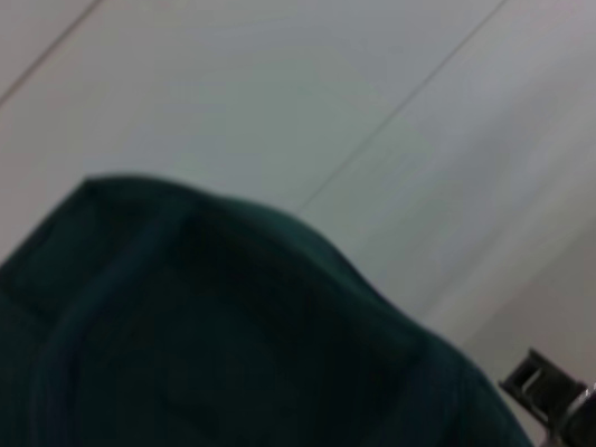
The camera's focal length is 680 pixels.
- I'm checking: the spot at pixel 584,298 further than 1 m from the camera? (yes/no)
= yes
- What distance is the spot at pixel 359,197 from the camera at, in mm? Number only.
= 818
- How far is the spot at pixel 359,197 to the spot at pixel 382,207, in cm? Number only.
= 7.0
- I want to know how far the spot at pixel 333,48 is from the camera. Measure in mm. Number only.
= 603
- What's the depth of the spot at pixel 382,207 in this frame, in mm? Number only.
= 877
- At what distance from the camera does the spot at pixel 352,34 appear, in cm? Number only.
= 60.7
